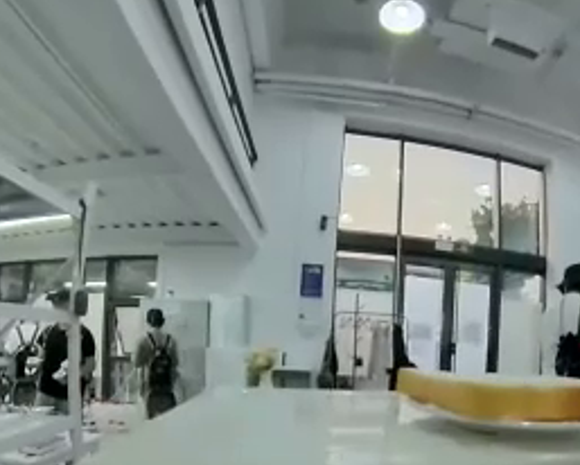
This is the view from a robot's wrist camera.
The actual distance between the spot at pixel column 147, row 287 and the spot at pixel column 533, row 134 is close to six hundred thirty-six centimetres.
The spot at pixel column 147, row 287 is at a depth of four hundred seventy-five centimetres.
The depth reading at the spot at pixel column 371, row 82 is four hundred ninety-five centimetres.
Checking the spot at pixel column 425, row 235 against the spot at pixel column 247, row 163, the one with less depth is the spot at pixel column 247, row 163.
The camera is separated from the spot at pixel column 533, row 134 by five hundred one centimetres.
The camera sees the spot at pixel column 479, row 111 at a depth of four hundred eighty-eight centimetres.
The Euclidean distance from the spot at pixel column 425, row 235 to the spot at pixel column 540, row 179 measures two hundred fifty-four centimetres.
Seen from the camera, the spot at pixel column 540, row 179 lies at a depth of five hundred fifteen centimetres.
